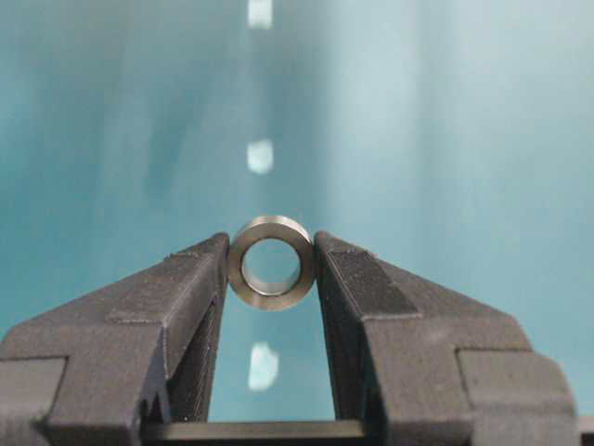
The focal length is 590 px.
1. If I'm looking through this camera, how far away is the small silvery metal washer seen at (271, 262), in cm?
21.9cm.
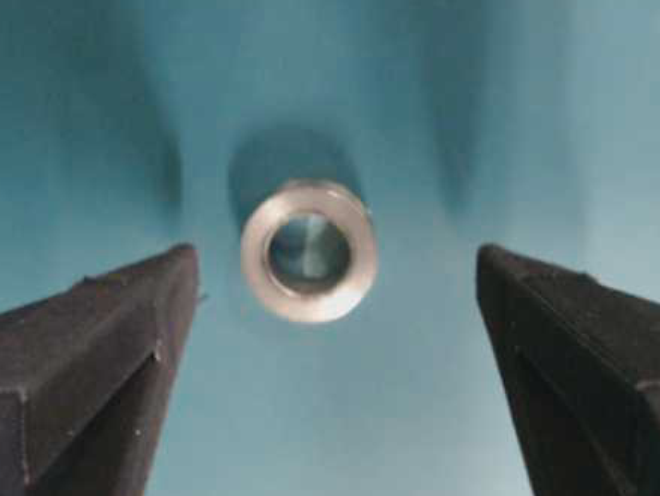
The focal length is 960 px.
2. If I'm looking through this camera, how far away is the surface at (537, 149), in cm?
16.1cm.
